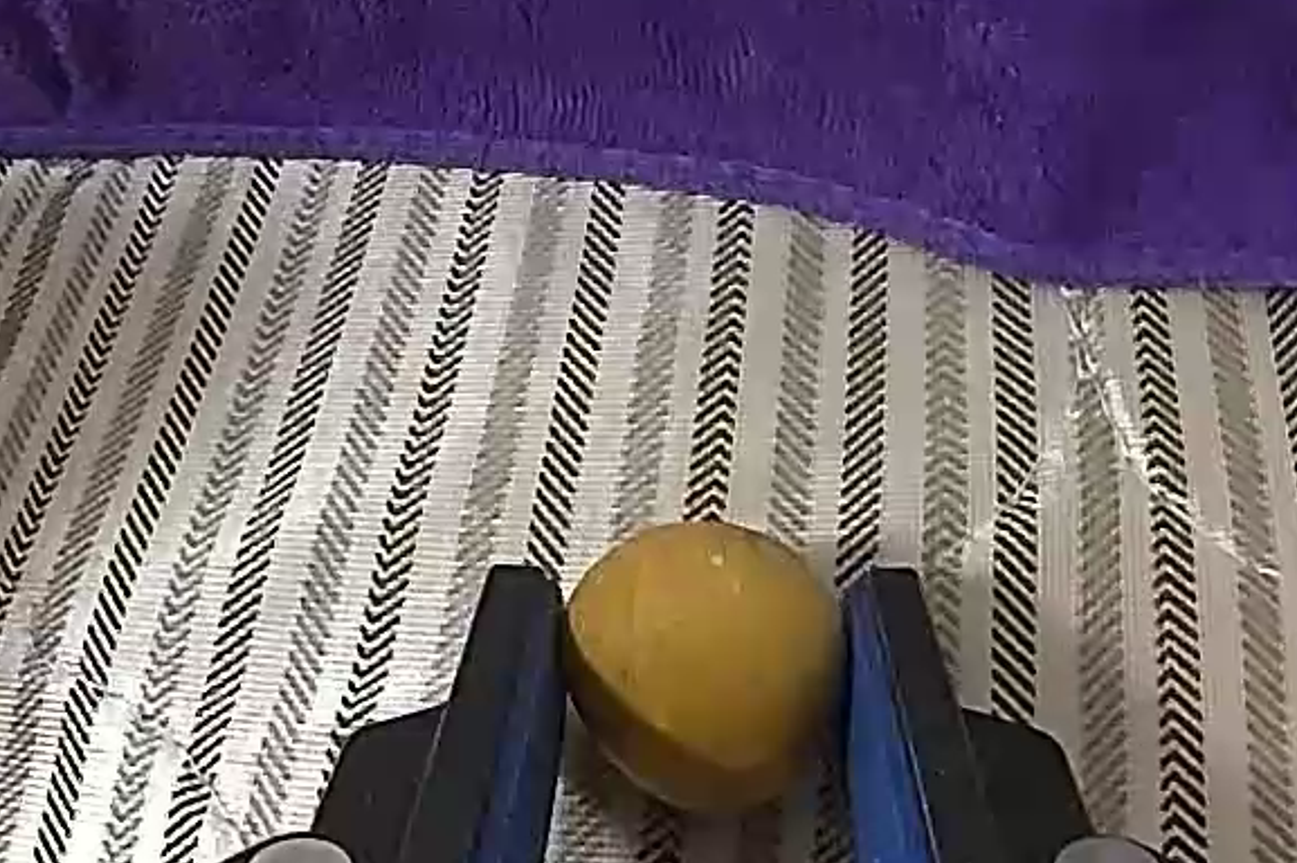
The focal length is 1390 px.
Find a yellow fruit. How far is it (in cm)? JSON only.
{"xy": [704, 695], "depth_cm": 10.6}
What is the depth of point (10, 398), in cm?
16.0
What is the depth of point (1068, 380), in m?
0.144
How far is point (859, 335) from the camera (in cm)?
15.1
